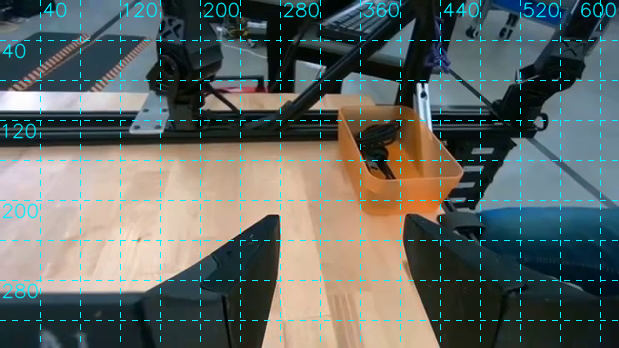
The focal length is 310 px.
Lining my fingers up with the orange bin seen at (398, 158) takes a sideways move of 5.1 inches to the right.
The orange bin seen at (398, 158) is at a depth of 20.1 inches.
